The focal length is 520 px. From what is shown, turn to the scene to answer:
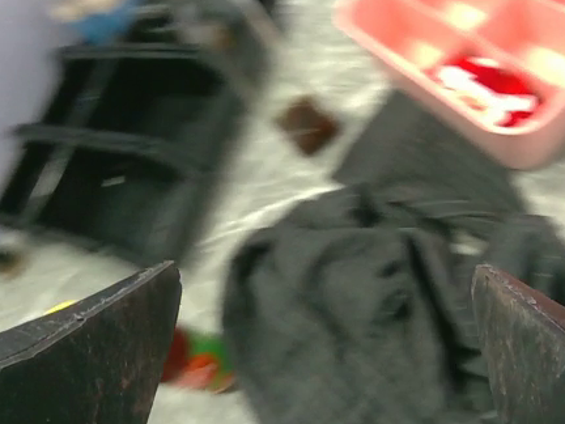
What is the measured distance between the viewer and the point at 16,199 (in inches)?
27.83

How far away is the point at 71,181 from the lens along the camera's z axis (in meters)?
0.63

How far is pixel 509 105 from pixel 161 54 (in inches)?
15.70

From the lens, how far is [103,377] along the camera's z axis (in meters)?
0.11

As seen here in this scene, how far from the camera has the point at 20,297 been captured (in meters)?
0.70

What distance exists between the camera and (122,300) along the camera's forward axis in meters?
0.12

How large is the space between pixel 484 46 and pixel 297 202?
0.766ft

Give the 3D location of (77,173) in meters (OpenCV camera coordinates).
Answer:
(-0.241, -0.046, 0.639)

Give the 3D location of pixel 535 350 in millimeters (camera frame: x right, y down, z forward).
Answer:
(48, 27, 93)

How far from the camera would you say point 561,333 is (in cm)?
8.6

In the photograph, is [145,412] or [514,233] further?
[514,233]

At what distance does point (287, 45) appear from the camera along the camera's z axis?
2.103ft

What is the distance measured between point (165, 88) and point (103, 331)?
2.023 ft

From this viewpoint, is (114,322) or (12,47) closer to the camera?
(114,322)

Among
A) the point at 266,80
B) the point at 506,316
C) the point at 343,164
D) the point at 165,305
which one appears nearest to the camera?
the point at 506,316

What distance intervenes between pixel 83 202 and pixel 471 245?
464 millimetres

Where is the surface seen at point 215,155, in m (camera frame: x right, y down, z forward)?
(-0.073, -0.063, 0.582)

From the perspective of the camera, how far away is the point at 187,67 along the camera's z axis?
2.016 ft

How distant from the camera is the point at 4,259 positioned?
691 millimetres

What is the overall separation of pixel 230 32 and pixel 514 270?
1.015ft

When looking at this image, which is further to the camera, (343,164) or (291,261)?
(343,164)

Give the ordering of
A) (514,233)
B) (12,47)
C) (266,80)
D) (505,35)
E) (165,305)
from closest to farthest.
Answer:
(165,305) < (514,233) < (505,35) < (266,80) < (12,47)

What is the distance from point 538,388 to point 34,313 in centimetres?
68.4
